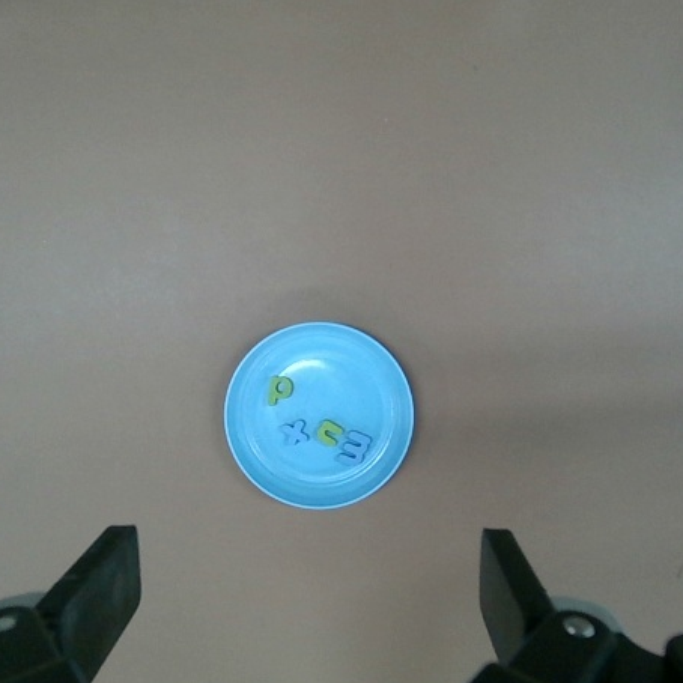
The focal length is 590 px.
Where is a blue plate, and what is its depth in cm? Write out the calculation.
Location: (319, 411)
Opposite edges: (224, 415), (412, 415)
Size in the image = 412 - 224 = 188 px
Physical size ≈ 19.9 cm
Depth = focal length * physical size / size in the image = 590 * 19.9 / 188 = 62.5 cm
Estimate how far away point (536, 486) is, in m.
0.646
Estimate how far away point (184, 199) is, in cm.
62.6
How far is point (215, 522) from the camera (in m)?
0.644
